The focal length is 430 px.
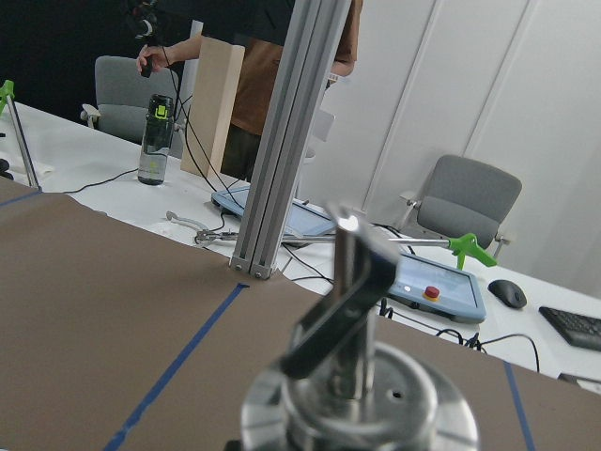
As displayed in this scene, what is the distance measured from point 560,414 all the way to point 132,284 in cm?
58.1

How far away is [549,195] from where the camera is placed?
2.330m

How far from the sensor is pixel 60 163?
113.3cm

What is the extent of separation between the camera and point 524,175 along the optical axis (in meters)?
2.330

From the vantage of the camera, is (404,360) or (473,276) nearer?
(404,360)

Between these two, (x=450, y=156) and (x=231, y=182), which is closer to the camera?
(x=231, y=182)

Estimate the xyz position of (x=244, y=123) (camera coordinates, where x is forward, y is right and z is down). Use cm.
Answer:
(158.7, -20.8, -36.7)

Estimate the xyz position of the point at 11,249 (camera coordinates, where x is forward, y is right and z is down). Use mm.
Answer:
(575, -385, 34)

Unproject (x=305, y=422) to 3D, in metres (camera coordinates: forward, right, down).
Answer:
(0.175, 0.002, 0.080)

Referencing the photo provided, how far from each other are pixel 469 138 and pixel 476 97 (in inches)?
8.42

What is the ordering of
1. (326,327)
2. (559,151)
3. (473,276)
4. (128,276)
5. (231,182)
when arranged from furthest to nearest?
(559,151), (231,182), (473,276), (128,276), (326,327)

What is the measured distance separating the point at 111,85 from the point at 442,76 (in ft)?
5.672

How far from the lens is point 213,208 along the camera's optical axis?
1.129 m

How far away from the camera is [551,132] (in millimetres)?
2235

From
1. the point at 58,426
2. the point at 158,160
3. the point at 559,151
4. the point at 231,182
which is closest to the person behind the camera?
the point at 58,426

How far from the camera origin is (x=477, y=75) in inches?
87.90

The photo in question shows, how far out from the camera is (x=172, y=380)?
0.445 meters

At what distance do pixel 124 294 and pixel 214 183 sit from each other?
78.9cm

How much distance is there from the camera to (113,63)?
222.5 centimetres

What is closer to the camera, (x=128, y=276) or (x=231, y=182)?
(x=128, y=276)

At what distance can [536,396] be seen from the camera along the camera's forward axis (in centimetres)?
58.2

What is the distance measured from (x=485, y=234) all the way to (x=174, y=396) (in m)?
2.100

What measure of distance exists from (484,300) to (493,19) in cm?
170.2
